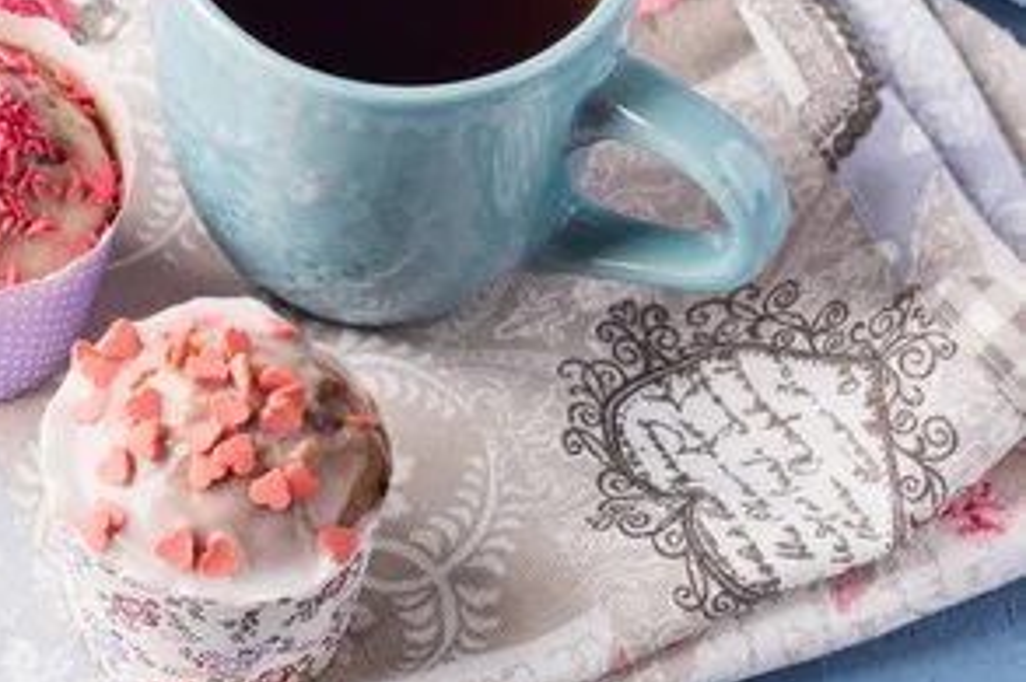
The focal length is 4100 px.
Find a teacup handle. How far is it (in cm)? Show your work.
Position in the image: (691, 155)
Edges: (600, 85), (737, 285)
Size in the image = √((737 − 600)² + (285 − 85)²) = 242 px
Physical size ≈ 4.3 cm
Distance = focal length × physical size / size in the image = 4100 × 4.3 / 242 = 72.9 cm
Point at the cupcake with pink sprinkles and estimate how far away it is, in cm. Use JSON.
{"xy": [211, 501], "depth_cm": 68.8}
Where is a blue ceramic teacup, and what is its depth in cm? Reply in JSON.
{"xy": [463, 141], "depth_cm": 70.3}
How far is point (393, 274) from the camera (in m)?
0.74
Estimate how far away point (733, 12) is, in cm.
80.3
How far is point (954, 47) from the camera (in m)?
0.81
